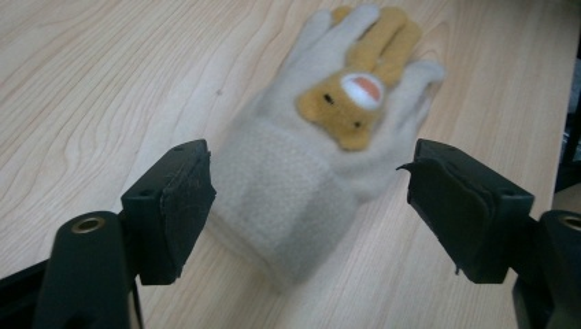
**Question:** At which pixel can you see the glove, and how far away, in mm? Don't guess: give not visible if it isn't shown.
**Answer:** 322,150, 141 mm

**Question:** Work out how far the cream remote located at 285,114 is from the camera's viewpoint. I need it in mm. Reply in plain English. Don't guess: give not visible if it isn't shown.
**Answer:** not visible

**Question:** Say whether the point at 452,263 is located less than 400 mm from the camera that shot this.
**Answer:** Yes

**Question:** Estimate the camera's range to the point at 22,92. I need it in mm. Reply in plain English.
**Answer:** 172 mm or so.

